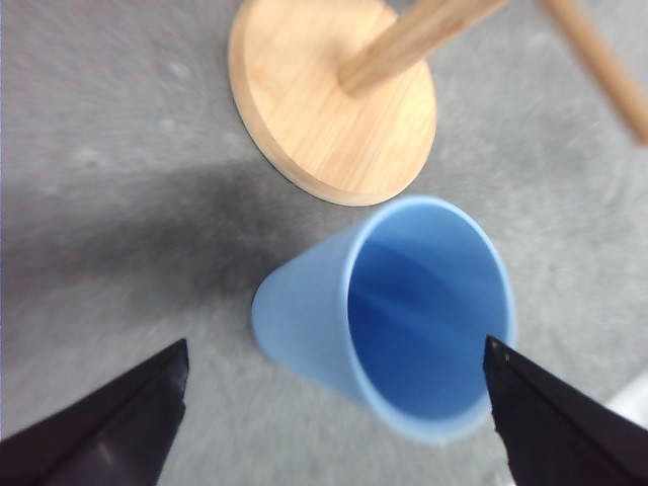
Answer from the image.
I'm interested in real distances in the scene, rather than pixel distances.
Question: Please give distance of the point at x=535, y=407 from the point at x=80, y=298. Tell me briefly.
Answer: Estimated: 0.188m.

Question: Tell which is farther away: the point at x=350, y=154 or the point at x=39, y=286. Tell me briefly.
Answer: Looks like the point at x=350, y=154.

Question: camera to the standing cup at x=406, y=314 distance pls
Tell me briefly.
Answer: The depth is 0.231m.

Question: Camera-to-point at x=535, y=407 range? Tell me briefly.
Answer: Around 0.098m.

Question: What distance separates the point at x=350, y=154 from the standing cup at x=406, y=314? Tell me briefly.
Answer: The distance is about 0.106m.

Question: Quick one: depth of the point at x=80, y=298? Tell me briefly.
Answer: About 0.204m.

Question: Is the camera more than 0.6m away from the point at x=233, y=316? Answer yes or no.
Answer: no

